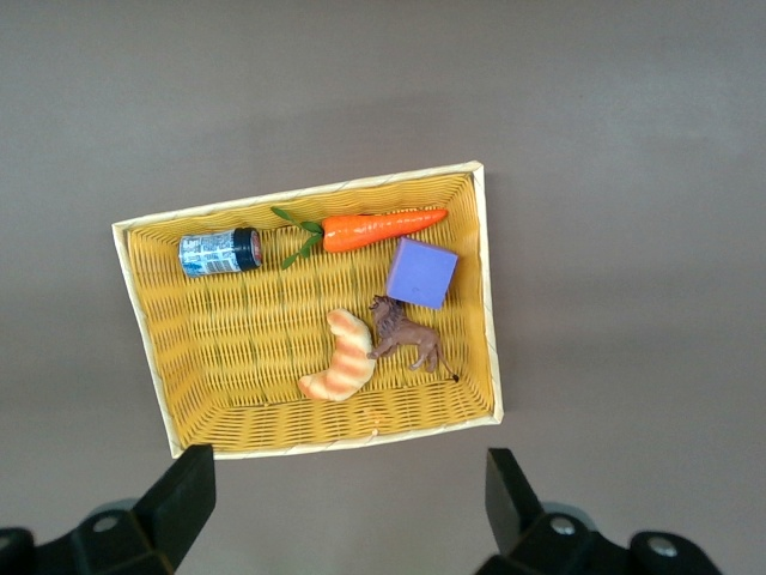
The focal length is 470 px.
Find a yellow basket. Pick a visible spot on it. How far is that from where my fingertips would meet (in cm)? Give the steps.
Where the fingertips would meet: at (355, 458), depth ≈ 16.4 cm
Yellow basket: at (151, 322), depth ≈ 51.2 cm
Forward = object depth - fingertip depth = 51.2 - 16.4 = 34.8 cm
Right of the fingertips ≈ -25.0 cm
Down from the fingertips ≈ -2.3 cm
Total distance = √(forward² + right² + down²) = √(34.8² + (-25.0)² + (-2.3)²) = 42.9 cm
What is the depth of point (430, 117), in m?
0.521
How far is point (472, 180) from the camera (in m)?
0.477
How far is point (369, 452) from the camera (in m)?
0.601
